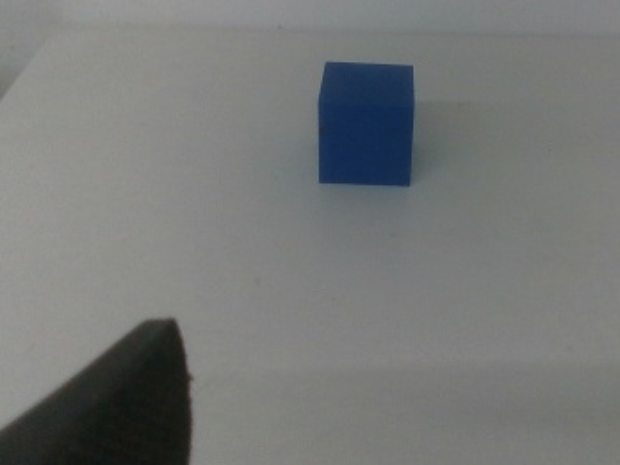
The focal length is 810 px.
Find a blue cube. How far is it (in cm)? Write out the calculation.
Position in the image: (367, 123)
Opposite edges: (366, 63), (366, 184)
Size in the image = 184 - 63 = 121 px
True size ≈ 6.8 cm
Distance from the camera = focal length · true size / size in the image = 810 · 6.8 / 121 = 45.5 cm
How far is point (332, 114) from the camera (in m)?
0.412
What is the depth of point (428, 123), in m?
0.508
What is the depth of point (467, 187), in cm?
44.5
